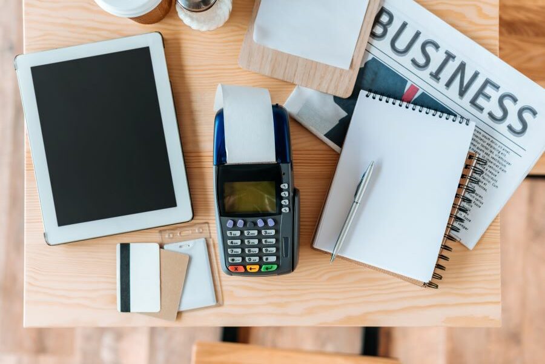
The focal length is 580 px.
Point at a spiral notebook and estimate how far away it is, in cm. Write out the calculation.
Location: (400, 189)
Edge pixels: (386, 271), (415, 105)
Size in the image = sqrt((415 - 386)^2 + (271 - 105)^2) = 169 px
Actual size ≈ 21.1 cm
Distance from the camera = focal length * actual size / size in the image = 580 * 21.1 / 169 = 72.4 cm
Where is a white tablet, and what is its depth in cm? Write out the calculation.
Location: (104, 138)
Edge pixels: (88, 45), (120, 231)
Size in the image = sqrt((120 - 88)^2 + (231 - 45)^2) = 189 px
Actual size ≈ 23.3 cm
Distance from the camera = focal length * actual size / size in the image = 580 * 23.3 / 189 = 71.5 cm
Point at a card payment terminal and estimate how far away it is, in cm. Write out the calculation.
Location: (257, 207)
Edge pixels: (260, 275), (272, 106)
Size in the image = sqrt((272 - 260)^2 + (275 - 106)^2) = 169 px
Actual size ≈ 20.0 cm
Distance from the camera = focal length * actual size / size in the image = 580 * 20.0 / 169 = 68.6 cm
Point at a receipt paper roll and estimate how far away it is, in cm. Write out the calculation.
Location: (247, 123)
Edge pixels: (236, 86), (257, 162)
Size in the image = sqrt((257 - 236)^2 + (162 - 86)^2) = 79 px
Actual size ≈ 8.9 cm
Distance from the camera = focal length * actual size / size in the image = 580 * 8.9 / 79 = 65.3 cm
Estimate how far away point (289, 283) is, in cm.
74.5
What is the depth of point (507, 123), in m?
0.739
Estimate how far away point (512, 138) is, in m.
0.740
